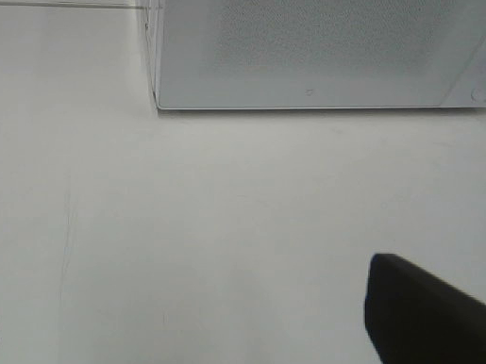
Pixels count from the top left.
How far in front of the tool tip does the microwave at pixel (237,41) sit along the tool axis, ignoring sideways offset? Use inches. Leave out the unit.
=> 15.4
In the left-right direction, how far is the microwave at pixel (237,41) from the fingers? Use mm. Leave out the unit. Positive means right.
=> +61
